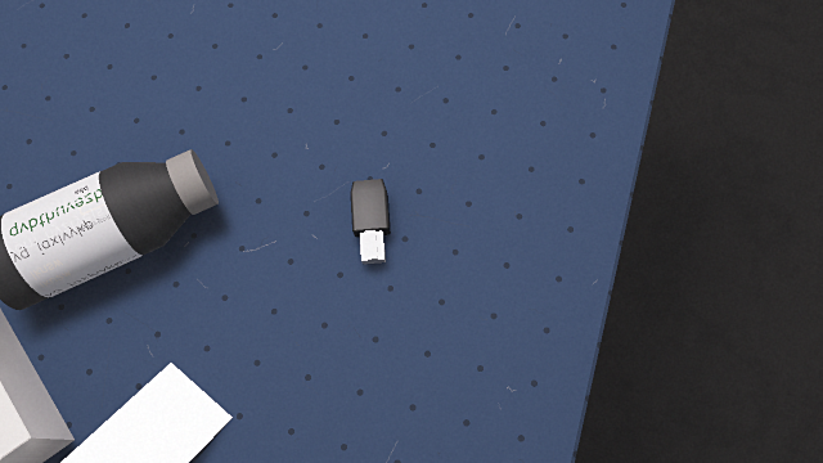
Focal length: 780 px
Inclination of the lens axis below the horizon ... 74 deg
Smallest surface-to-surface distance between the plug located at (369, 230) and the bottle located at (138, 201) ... 6.6 centimeters
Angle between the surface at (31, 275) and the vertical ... 41 deg
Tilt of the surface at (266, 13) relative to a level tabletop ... 0 deg
